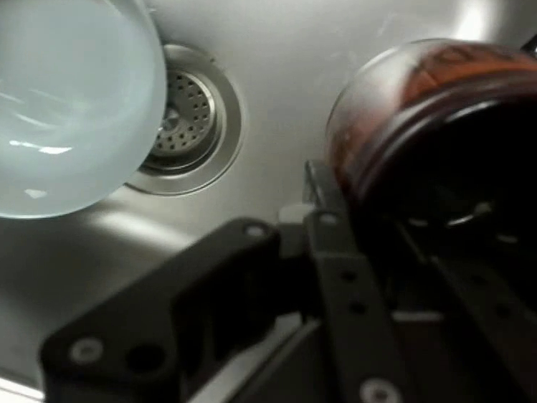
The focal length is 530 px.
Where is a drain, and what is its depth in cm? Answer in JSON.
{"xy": [196, 143], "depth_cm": 39.9}
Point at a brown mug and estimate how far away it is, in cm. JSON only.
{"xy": [492, 95], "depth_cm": 13.2}
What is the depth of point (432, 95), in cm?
13.8
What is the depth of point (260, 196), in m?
0.41
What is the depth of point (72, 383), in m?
0.08
